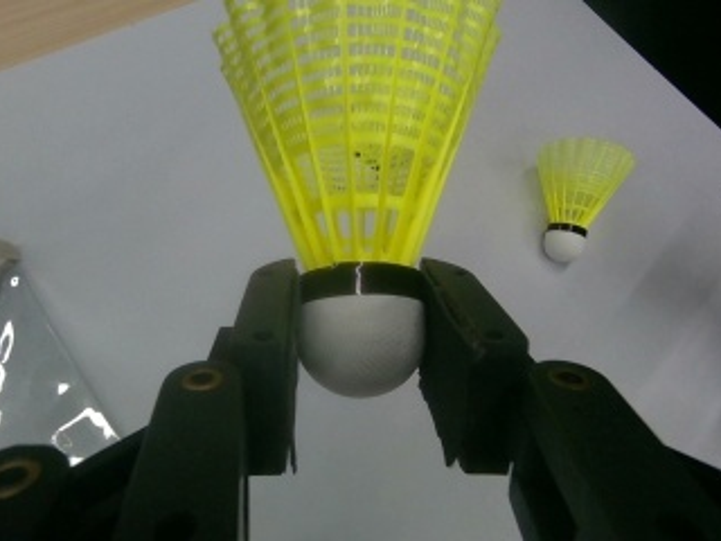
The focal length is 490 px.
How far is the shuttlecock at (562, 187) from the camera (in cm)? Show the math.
Real size ≈ 4.9 cm
Edge pixels: (539, 173), (601, 211)
Size in pixels = sqrt((601 - 539)^2 + (211 - 173)^2) = 73 px
Depth = focal length * real size / size in pixels = 490 * 4.9 / 73 = 32.9 cm
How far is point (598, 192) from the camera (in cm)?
33.7
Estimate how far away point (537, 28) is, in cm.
44.9
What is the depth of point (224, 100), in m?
0.340
